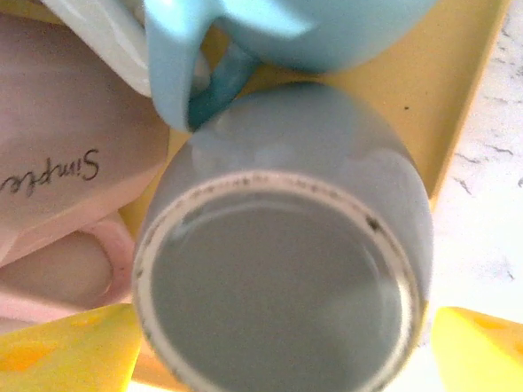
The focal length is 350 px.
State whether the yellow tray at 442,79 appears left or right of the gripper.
Confirmed: right.
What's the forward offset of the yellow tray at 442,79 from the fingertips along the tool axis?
78 millimeters forward.
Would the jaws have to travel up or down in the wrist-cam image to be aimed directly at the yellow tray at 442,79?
The gripper should go up.
